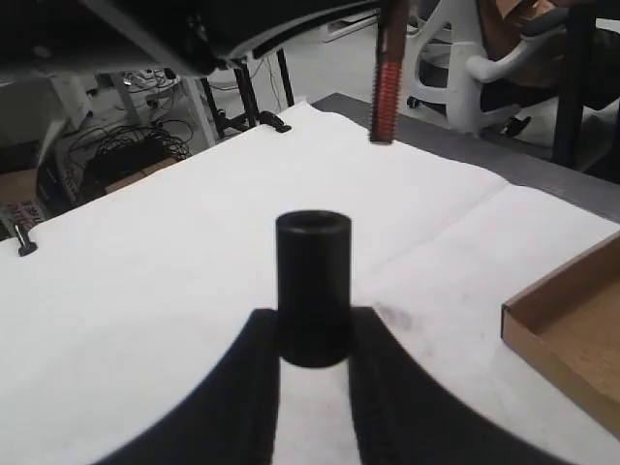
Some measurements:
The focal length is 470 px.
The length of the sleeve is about 1.5 inches.
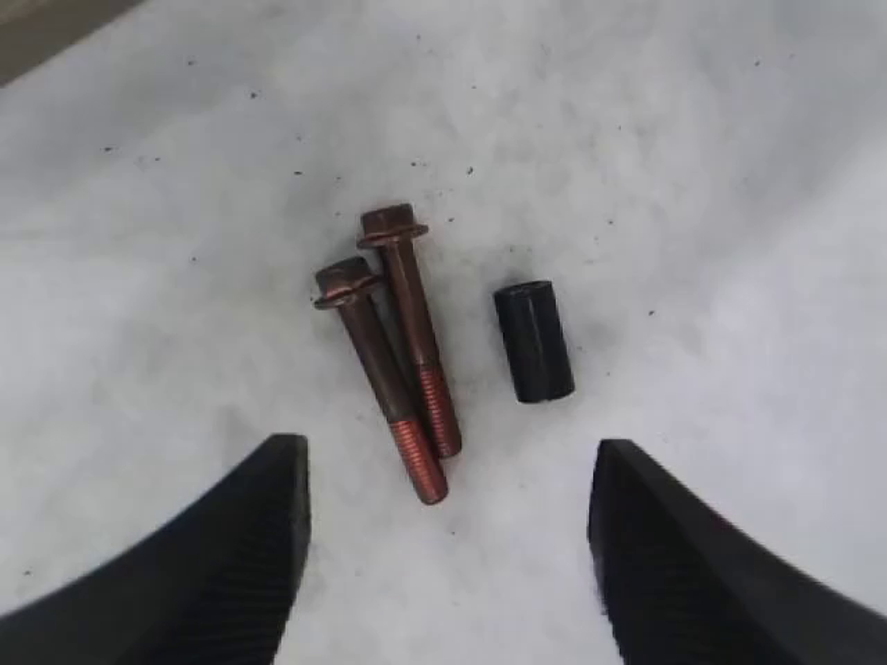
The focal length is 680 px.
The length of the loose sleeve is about 1.4 inches.
